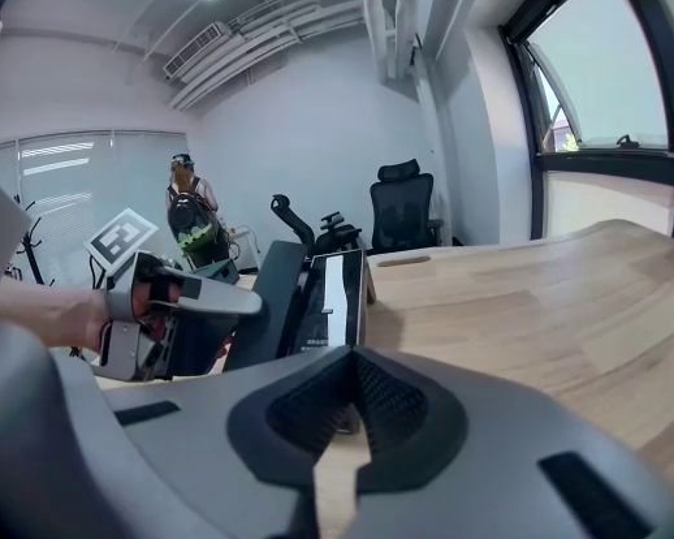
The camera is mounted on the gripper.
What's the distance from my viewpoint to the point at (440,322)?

about 0.22m

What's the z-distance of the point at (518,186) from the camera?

about 0.81m

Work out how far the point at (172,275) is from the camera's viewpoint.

about 0.14m

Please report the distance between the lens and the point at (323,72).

about 1.56m

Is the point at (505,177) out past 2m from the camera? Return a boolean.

false

